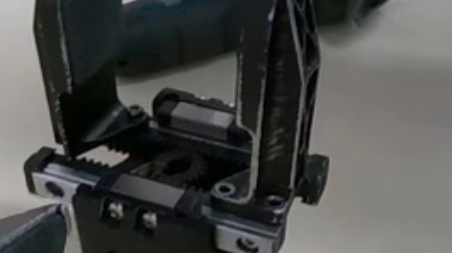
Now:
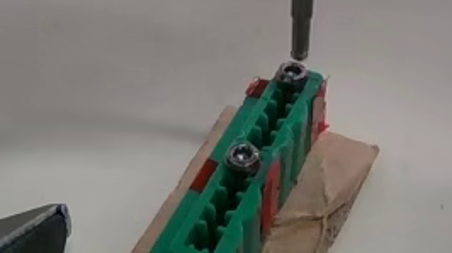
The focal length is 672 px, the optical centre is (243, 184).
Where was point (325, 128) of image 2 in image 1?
out of view
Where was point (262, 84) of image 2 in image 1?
out of view
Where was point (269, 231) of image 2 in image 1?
out of view
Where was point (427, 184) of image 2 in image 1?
out of view
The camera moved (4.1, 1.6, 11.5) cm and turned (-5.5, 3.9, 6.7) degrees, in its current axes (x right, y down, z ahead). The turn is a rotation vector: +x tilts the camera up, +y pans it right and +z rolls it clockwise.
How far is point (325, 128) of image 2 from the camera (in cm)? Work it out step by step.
Match in image 1: out of view, so can't triangulate
Depth ≈ 12.4 cm
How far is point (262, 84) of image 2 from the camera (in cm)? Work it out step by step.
Match in image 1: out of view, so can't triangulate
Depth ≈ 12.1 cm
